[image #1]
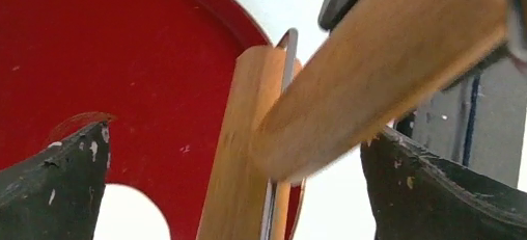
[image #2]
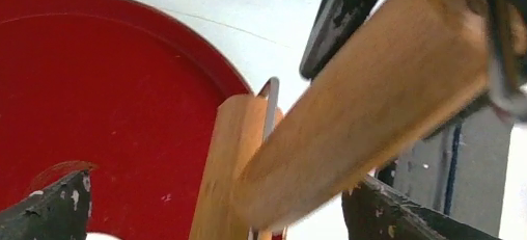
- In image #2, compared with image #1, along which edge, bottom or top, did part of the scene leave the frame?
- bottom
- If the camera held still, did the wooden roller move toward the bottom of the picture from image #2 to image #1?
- no
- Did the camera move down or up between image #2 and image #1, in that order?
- down
